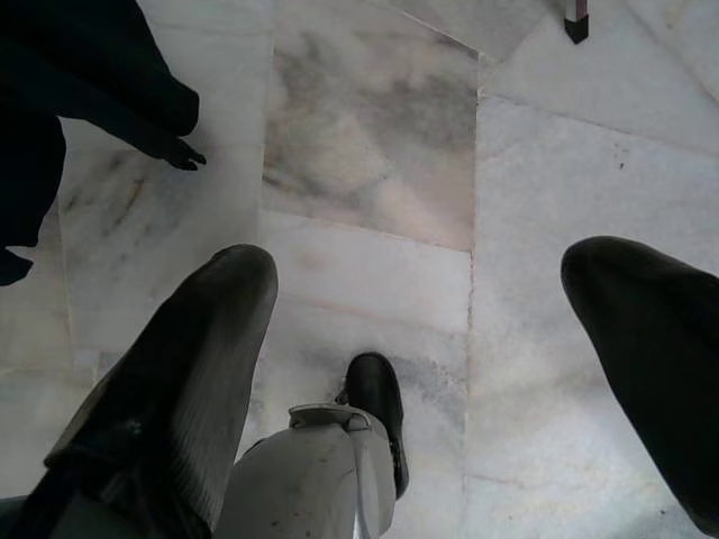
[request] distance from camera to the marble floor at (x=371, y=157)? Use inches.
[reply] The marble floor at (x=371, y=157) sits about 26in away.
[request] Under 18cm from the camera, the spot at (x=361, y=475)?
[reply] no
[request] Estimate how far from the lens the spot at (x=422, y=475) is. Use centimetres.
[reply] Depth: 61cm.
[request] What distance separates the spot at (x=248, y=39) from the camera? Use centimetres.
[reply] It's about 69cm away.
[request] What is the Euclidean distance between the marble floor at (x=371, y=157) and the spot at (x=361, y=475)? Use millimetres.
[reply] Close to 470mm.
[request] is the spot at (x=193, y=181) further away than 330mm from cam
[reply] yes
